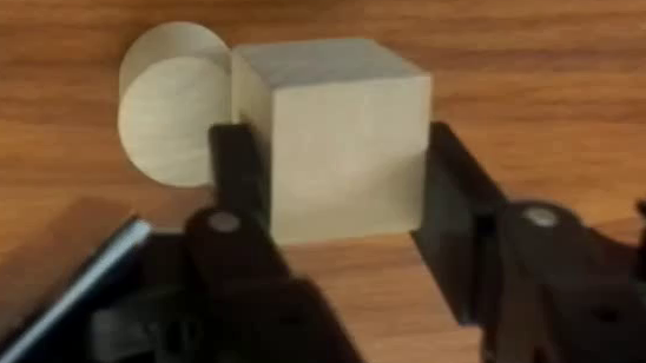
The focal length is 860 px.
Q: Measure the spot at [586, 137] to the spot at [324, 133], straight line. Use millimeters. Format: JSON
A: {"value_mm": 97}
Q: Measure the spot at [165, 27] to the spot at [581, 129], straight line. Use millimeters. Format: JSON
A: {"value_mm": 105}
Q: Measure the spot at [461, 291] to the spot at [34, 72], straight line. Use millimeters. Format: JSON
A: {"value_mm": 108}
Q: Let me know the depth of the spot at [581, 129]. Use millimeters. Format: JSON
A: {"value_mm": 222}
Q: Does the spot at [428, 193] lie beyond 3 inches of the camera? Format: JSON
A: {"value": true}
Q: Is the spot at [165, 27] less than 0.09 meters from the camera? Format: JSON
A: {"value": false}
